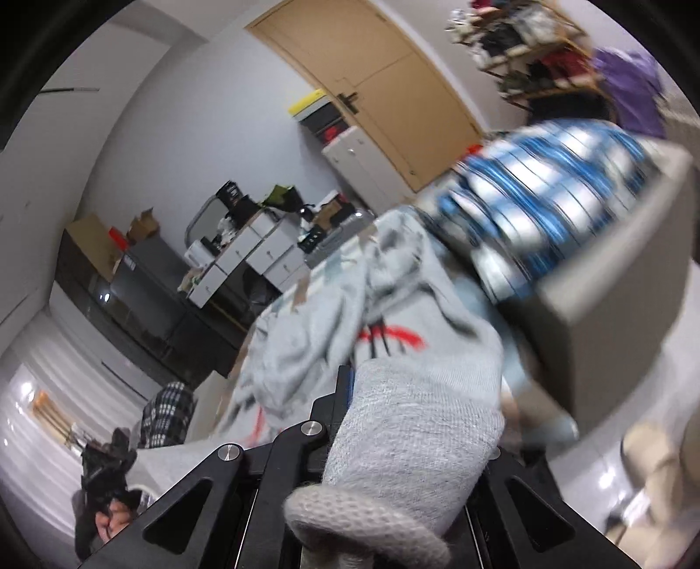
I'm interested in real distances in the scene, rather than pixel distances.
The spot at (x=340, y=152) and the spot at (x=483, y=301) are 132 cm apart.
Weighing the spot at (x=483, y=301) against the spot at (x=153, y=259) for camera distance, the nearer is the spot at (x=483, y=301).
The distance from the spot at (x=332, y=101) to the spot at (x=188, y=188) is 127 cm.
